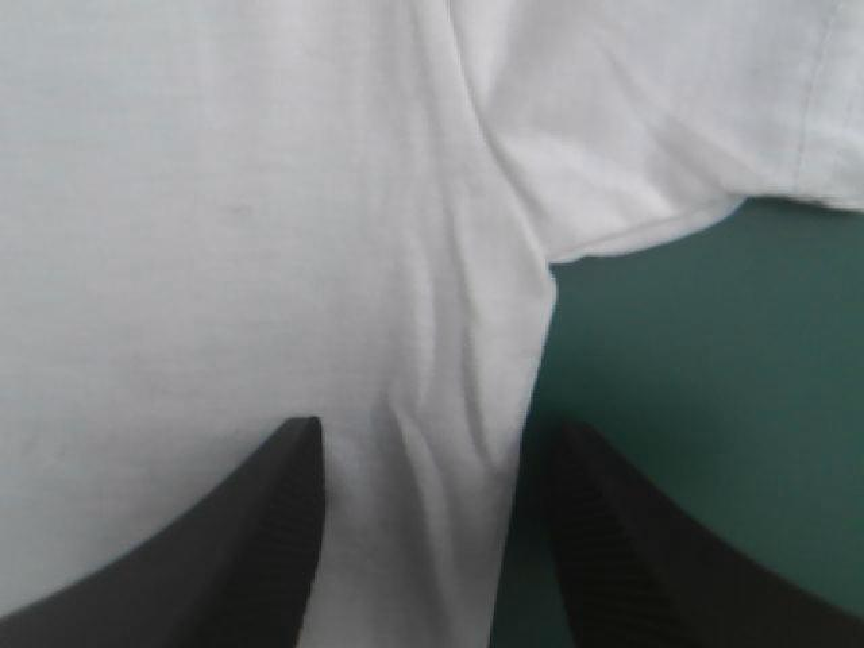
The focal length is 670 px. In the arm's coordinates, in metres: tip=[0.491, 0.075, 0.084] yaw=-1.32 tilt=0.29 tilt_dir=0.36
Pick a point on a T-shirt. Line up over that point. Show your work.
T-shirt: pixel (245, 203)
Spot straight below the gripper: (437, 467)
Error right in the picture ≈ -0.035 m
Error up in the picture ≈ 0.048 m
Picture right, in the arm's axes = (cos(yaw), sin(yaw)) = (cos(-1.32), sin(-1.32)) = (0.248, -0.969)
Picture up, in the arm's axes = (-sin(yaw), cos(yaw)) = (0.969, 0.248)
Move = error right × picture right + error up × picture up = -0.035 × (0.248, -0.969) + 0.048 × (0.969, 0.248) = (0.038, 0.046) m
Target = tip + move = (0.491, 0.075) + (0.038, 0.046) = (0.529, 0.121) m
Distance to move = √(0.038² + 0.046²) = 0.060 m
Lined up to begin with (within 0.02 m)? 0.060 ≥ 0.02, so no
